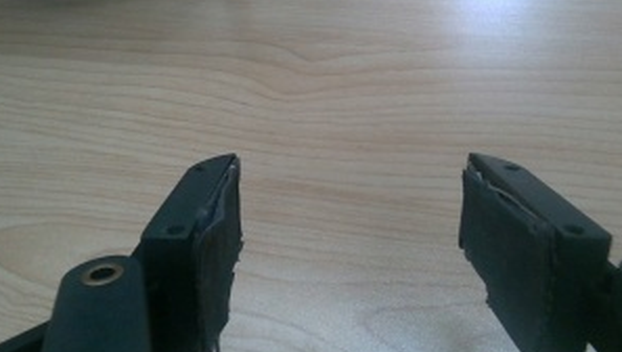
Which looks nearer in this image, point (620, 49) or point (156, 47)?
point (620, 49)

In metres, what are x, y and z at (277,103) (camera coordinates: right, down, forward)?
(-0.015, -0.032, 0.202)

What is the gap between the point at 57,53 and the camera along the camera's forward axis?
259 millimetres

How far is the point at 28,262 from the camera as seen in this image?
0.547 feet

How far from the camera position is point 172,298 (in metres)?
0.071

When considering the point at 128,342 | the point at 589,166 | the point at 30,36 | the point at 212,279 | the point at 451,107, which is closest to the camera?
the point at 128,342

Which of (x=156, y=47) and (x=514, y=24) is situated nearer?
(x=514, y=24)

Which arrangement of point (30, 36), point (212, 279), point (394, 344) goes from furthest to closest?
point (30, 36), point (394, 344), point (212, 279)

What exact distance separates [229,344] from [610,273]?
0.103 metres

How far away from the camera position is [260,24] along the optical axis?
0.246 meters

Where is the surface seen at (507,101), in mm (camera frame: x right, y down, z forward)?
(80, -30, 183)

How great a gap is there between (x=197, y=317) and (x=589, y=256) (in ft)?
0.198

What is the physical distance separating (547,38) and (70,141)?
0.223 metres

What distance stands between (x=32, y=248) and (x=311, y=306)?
109 millimetres

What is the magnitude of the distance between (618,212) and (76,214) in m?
0.193

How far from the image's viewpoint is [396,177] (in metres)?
0.166

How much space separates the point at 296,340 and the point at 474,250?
64 millimetres

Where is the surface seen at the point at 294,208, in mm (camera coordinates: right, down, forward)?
(-6, 12, 164)

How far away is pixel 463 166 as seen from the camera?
165 millimetres

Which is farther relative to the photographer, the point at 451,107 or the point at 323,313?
the point at 451,107

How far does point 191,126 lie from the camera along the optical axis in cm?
20.1

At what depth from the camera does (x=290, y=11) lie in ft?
0.820

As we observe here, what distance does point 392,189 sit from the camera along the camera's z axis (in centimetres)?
16.3
